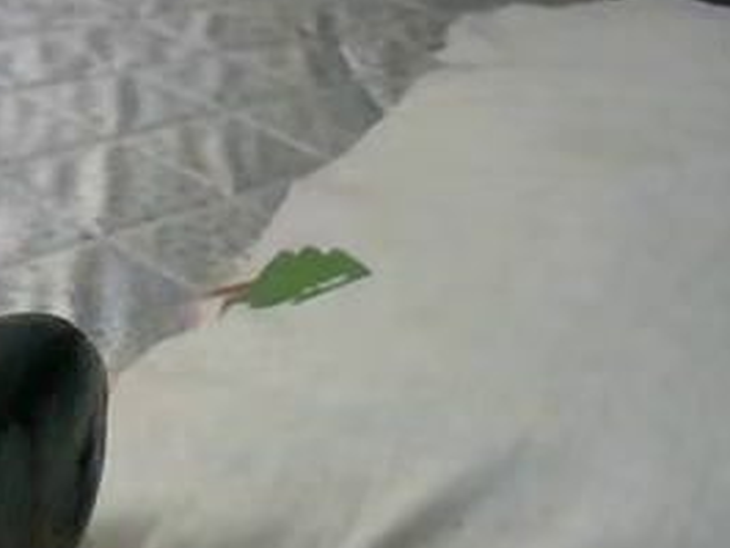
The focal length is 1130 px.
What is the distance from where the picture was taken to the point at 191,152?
0.71 metres

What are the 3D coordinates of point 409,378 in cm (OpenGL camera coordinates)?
(1.2, -2.8, -29.5)

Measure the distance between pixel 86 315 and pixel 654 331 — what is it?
0.31 m

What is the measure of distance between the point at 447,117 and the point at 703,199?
121mm

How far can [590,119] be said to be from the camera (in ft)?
1.35

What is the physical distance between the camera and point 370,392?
0.29 meters

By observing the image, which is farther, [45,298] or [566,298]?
[45,298]

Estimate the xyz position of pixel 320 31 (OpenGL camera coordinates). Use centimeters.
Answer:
(-3.6, 20.3, -96.8)

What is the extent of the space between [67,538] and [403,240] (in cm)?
25.8

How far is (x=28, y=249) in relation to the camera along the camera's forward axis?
1.884 feet

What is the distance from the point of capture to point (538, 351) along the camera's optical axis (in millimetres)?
296

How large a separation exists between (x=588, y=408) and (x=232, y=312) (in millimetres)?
116

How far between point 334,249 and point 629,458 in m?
0.13

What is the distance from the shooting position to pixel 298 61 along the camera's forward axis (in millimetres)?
893

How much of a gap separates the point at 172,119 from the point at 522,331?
0.49 metres

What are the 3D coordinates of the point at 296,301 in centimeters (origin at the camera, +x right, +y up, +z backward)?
(-2.0, -0.9, -33.5)

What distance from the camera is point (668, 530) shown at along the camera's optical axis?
10.07 inches

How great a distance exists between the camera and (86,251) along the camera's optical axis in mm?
581

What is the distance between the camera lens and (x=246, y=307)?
1.124 ft
